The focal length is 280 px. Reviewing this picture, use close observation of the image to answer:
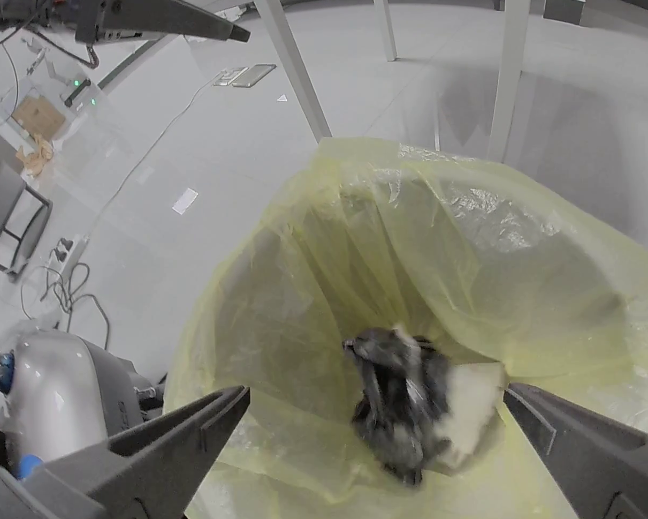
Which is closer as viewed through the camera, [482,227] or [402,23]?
[482,227]

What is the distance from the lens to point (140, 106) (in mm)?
1251

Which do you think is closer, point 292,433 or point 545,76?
point 292,433

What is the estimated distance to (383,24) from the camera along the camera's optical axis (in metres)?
0.56

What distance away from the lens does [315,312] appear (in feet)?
0.59

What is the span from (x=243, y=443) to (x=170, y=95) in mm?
1479

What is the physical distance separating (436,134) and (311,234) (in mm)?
430

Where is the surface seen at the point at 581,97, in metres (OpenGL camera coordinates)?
(0.547, 0.360, -0.383)

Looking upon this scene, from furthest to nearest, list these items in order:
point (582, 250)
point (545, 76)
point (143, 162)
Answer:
point (143, 162)
point (545, 76)
point (582, 250)

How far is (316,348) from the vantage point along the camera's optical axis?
18.6 centimetres

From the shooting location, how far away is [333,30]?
34.54 inches

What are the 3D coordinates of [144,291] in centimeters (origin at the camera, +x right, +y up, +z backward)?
(-38.6, -6.7, -55.2)

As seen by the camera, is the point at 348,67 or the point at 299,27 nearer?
the point at 348,67

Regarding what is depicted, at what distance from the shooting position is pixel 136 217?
70.0 cm

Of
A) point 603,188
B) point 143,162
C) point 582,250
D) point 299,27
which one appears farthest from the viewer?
point 299,27

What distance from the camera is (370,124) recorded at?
53.5 centimetres

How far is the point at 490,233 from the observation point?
5.14 inches

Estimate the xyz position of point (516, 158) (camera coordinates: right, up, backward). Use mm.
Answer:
(320, 172, -379)

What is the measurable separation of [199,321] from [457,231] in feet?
0.49

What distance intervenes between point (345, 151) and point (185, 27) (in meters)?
0.12

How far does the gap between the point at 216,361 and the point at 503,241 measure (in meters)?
0.16

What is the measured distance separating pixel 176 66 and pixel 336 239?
6.273ft

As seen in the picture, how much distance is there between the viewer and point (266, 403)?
0.14 metres
